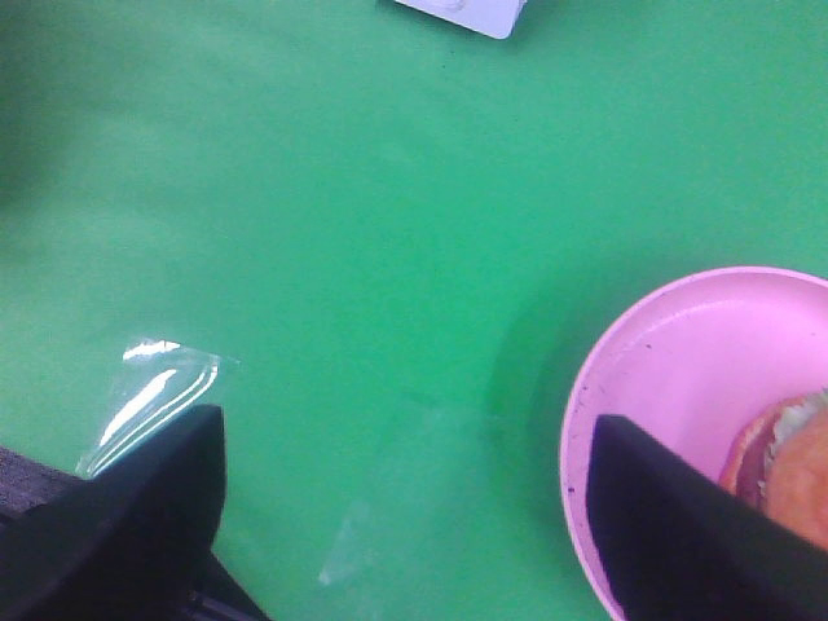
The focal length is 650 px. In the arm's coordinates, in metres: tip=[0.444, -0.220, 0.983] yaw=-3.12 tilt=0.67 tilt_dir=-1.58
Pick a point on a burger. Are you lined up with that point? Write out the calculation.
Burger: pixel (792, 457)
Where the gripper would land if lowered vertically: (391, 478)
Offset right in the picture ≈ 0.165 m
Offset up in the picture ≈ 0.008 m
Picture right, in the arm's axes = (cos(yaw), sin(yaw)) = (cos(-3.12), sin(-3.12)) = (-1.000, -0.022)
Picture up, in the arm's axes = (-sin(yaw), cos(yaw)) = (0.022, -1.000)
Move = offset right · picture right + offset up · picture up = 0.165 · (-1.000, -0.022) + 0.008 · (0.022, -1.000) = (-0.165, -0.012) m
Goal = tip + move = (0.444, -0.220) + (-0.165, -0.012) = (0.279, -0.232) m
Length of the move = √((-0.165)² + (-0.012)²) = 0.165 m
Lined up (within 0.02 m)? 0.165 ≥ 0.02, so no
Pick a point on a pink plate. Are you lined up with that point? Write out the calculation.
Pink plate: pixel (673, 364)
Where the gripper would land if lowered vertically: (391, 478)
Offset right in the picture ≈ 0.151 m
Offset up in the picture ≈ 0.060 m
Picture right, in the arm's axes = (cos(yaw), sin(yaw)) = (cos(-3.12), sin(-3.12)) = (-1.000, -0.022)
Picture up, in the arm's axes = (-sin(yaw), cos(yaw)) = (0.022, -1.000)
Move = offset right · picture right + offset up · picture up = 0.151 · (-1.000, -0.022) + 0.060 · (0.022, -1.000) = (-0.150, -0.063) m
Goal = tip + move = (0.444, -0.220) + (-0.150, -0.063) = (0.294, -0.283) m
Length of the move = √((-0.150)² + (-0.063)²) = 0.163 m
Lined up (within 0.02 m)? 0.163 ≥ 0.02, so no
